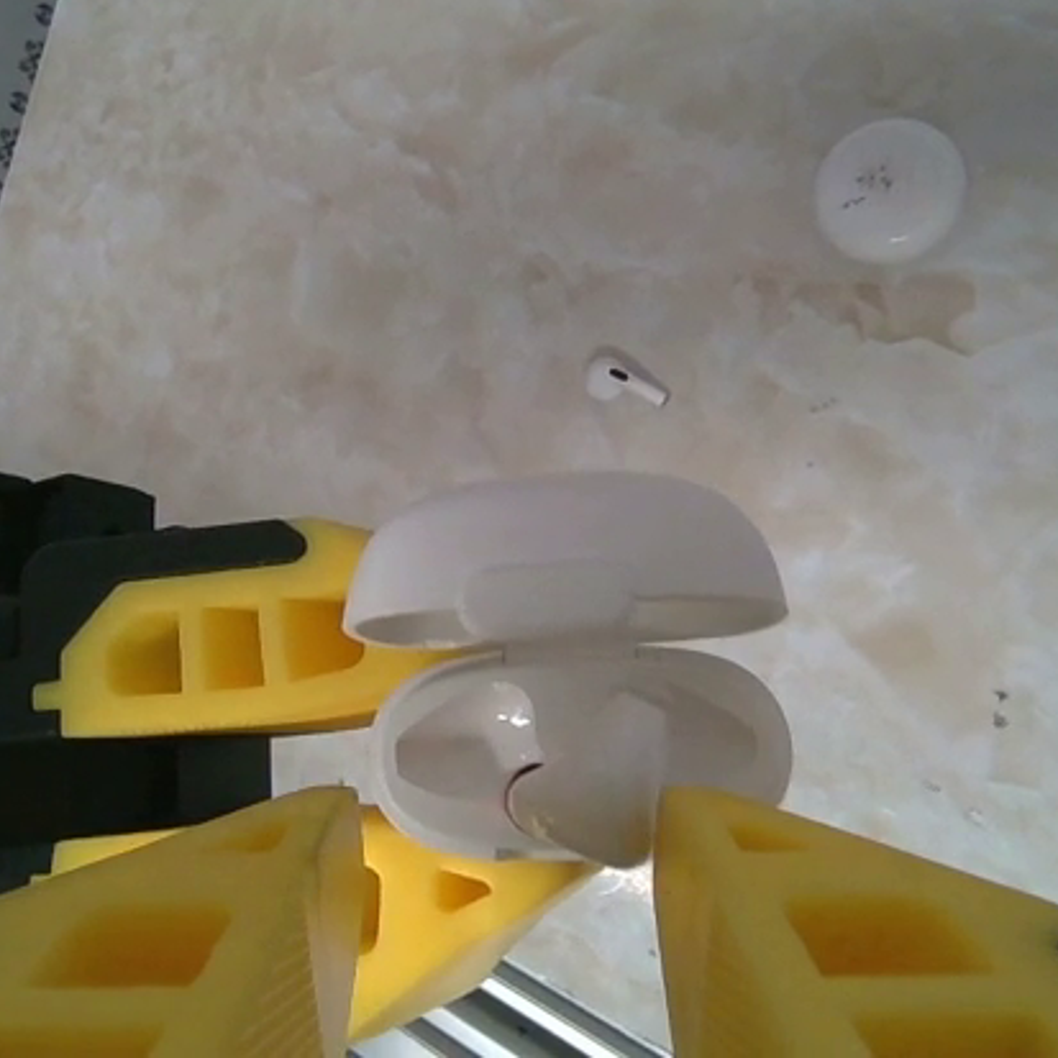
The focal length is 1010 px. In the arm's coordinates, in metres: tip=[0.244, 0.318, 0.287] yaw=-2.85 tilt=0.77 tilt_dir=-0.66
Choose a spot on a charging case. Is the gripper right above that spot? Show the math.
Charging case: pixel (708, 713)
Going straight down, the gripper lands at: (544, 820)
Offset right in the image ≈ 0.014 m
Offset up in the image ≈ 0.011 m
Image right, in the arm's axes = (cos(yaw), sin(yaw)) = (cos(-2.85), sin(-2.85)) = (-0.958, -0.287)
Image up, in the arm's axes = (-sin(yaw), cos(yaw)) = (0.287, -0.958)
Move = offset right * image right + offset up * image up = 0.014 * (-0.958, -0.287) + 0.011 * (0.287, -0.958) = (-0.010, -0.015) m
New position = tip + move = (0.244, 0.318) + (-0.010, -0.015) = (0.234, 0.303) m
Length of the move = sqrt((-0.010)^2 + (-0.015)^2) = 0.018 m
Lined up (within 0.02 m)? 0.018 < 0.02, so yes
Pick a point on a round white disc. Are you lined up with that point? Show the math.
Round white disc: pixel (887, 183)
Going straight down, the gripper lands at: (544, 820)
Offset right in the image ≈ 0.006 m
Offset up in the image ≈ 0.161 m
Image right, in the arm's axes = (cos(yaw), sin(yaw)) = (cos(-2.85), sin(-2.85)) = (-0.958, -0.287)
Image up, in the arm's axes = (-sin(yaw), cos(yaw)) = (0.287, -0.958)
Move = offset right * image right + offset up * image up = 0.006 * (-0.958, -0.287) + 0.161 * (0.287, -0.958) = (0.040, -0.156) m
New position = tip + move = (0.244, 0.318) + (0.040, -0.156) = (0.284, 0.162) m
Length of the move = sqrt(0.040^2 + (-0.156)^2) = 0.161 m
Lined up (within 0.02 m)? 0.161 >= 0.02, so no
